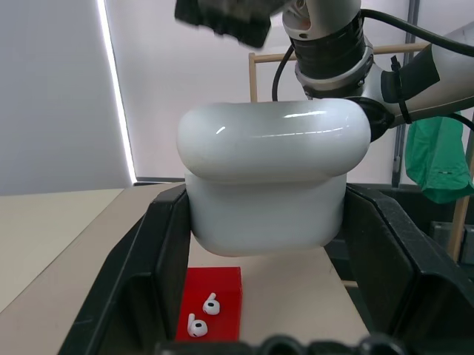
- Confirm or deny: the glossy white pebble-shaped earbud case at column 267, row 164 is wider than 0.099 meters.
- no
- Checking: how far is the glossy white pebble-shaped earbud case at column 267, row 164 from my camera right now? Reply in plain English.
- From where the picture was taken, the glossy white pebble-shaped earbud case at column 267, row 164 is about 0.074 meters away.
